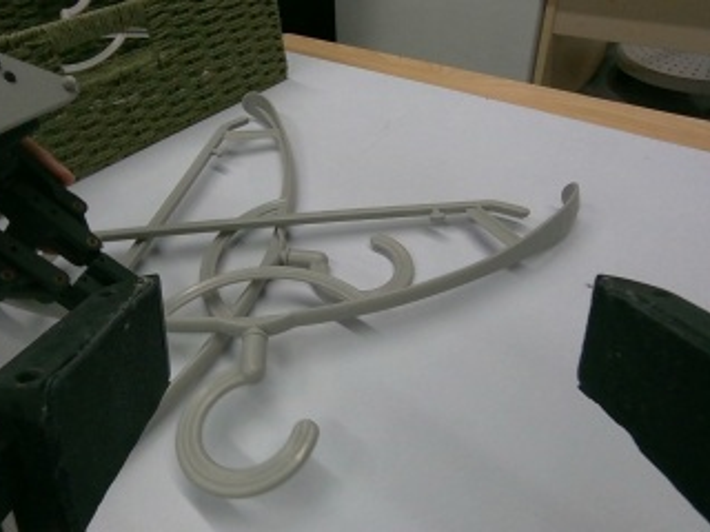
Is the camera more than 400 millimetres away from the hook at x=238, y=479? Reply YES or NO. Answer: NO.
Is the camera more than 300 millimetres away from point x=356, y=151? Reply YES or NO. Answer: YES.
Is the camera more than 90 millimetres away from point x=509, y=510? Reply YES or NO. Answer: YES.
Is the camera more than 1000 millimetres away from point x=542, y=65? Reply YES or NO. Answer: YES.
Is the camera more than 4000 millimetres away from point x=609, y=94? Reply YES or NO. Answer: NO.
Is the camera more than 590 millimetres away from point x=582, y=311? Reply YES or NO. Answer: NO.
